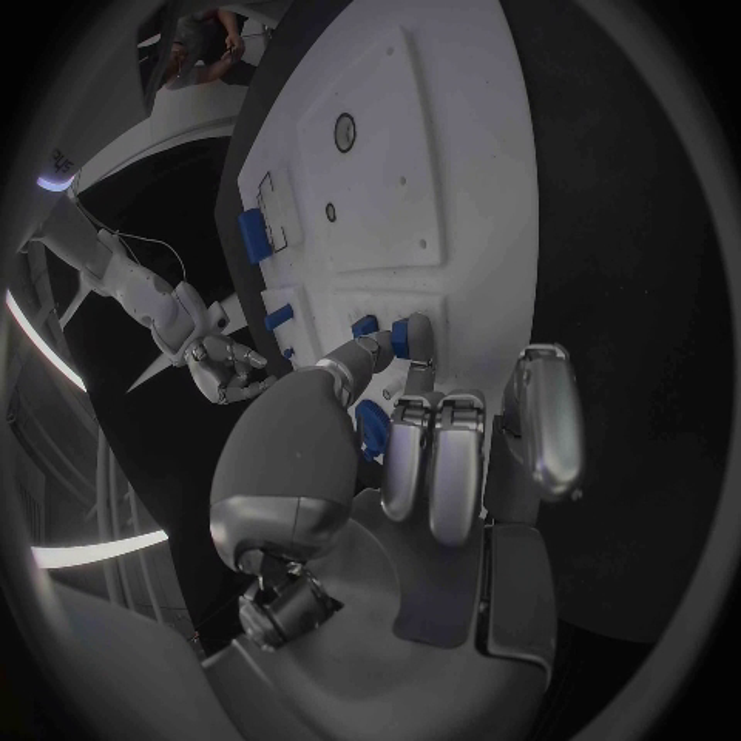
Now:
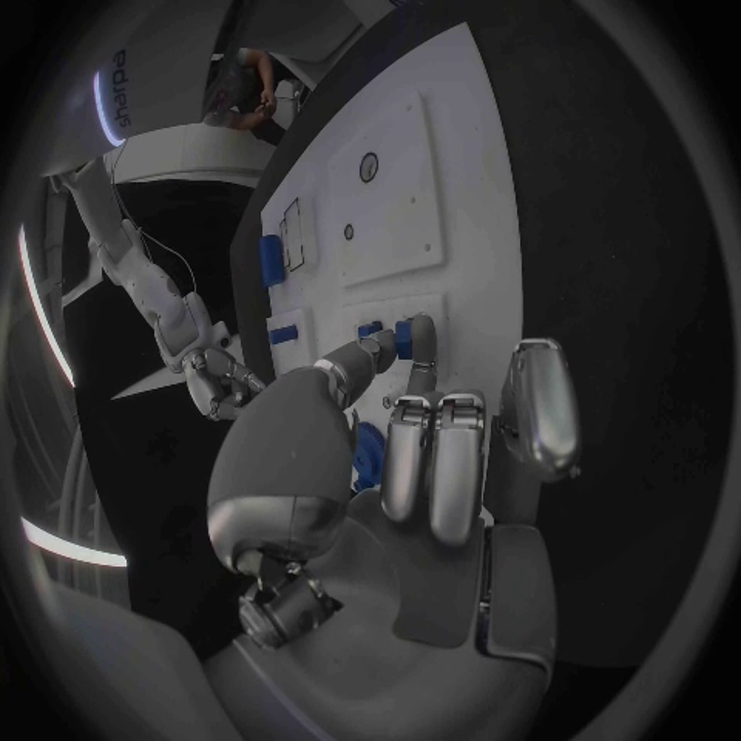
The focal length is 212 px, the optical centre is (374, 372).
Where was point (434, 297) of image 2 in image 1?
[432, 299]
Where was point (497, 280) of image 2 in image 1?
[507, 291]
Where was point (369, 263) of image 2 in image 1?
[357, 251]
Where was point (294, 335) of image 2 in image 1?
[290, 315]
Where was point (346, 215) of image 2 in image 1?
[325, 191]
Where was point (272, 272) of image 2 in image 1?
[257, 251]
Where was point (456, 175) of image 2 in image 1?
[458, 147]
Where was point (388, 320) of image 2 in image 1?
[383, 315]
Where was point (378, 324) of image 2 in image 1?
[374, 320]
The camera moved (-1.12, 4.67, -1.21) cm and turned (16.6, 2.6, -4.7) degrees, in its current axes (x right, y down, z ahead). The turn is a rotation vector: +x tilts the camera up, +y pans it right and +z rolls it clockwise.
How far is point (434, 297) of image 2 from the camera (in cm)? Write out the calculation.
In image 1: (432, 299)
Lens distortion: too large to triangulate
Depth ≈ 13.9 cm
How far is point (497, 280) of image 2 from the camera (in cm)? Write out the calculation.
In image 1: (507, 291)
Lens distortion: too large to triangulate
Depth ≈ 11.4 cm
